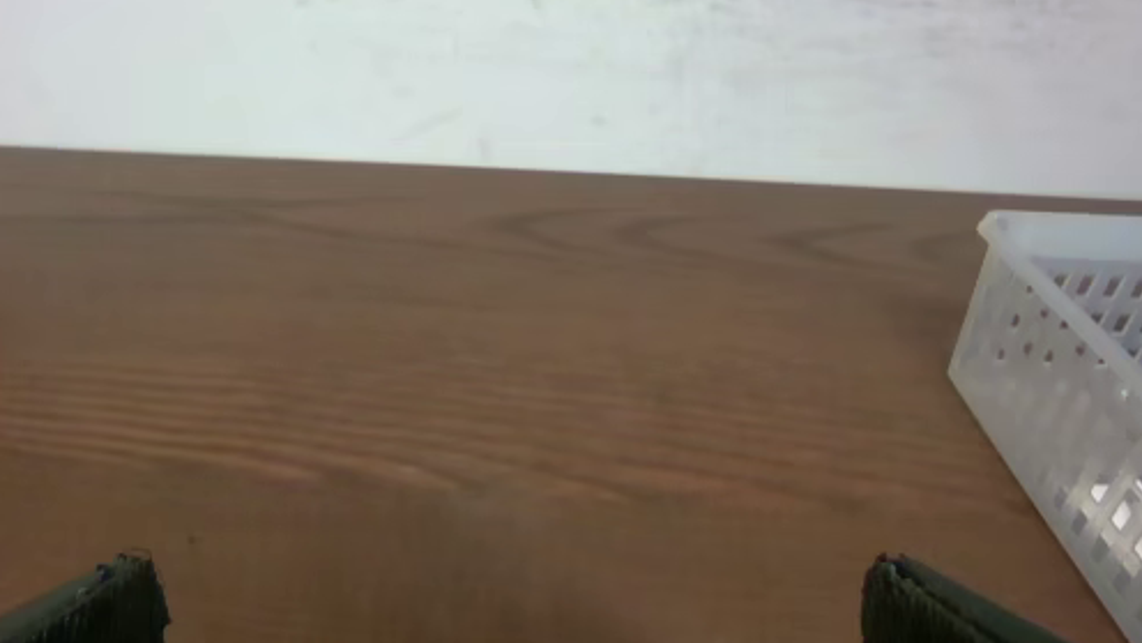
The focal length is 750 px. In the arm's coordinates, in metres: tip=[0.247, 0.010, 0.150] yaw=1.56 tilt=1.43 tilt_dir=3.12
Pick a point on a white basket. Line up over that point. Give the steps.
White basket: pixel (1110, 448)
Where the gripper would land: below the image
Offset right in the image ~ 0.228 m
Offset up in the image ~ 0.142 m
Image right, in the arm's axes = (cos(yaw), sin(yaw)) = (cos(1.56), sin(1.56)) = (0.011, 1.000)
Image up, in the arm's axes = (-sin(yaw), cos(yaw)) = (-1.000, 0.011)
Move = offset right * image right + offset up * image up = 0.228 * (0.011, 1.000) + 0.142 * (-1.000, 0.011) = (-0.139, 0.230) m
Goal = tip + move = (0.247, 0.010) + (-0.139, 0.230) = (0.108, 0.240) m
Distance to move = sqrt((-0.139)**2 + 0.230**2) = 0.269 m
Lined up already (within 0.02 m)? 0.269 >= 0.02, so no
